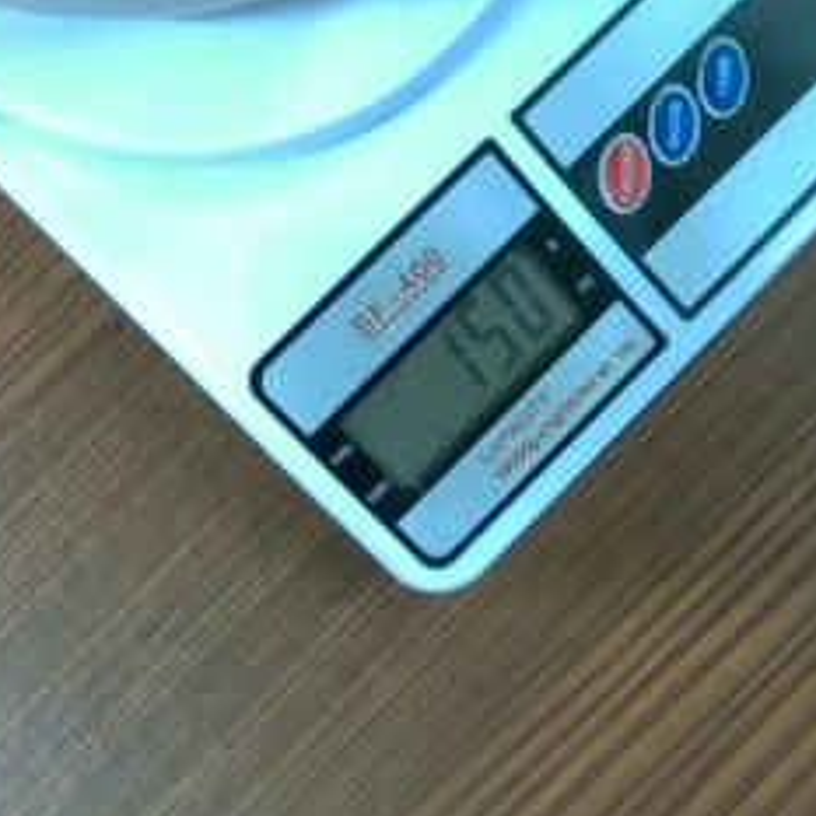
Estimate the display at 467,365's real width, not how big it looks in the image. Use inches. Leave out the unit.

0.8

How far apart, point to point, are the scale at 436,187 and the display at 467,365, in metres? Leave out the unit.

0.035

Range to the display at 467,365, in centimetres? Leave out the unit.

22.6

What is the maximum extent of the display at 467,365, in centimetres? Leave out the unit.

5.0

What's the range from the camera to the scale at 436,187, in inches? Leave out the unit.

8.7

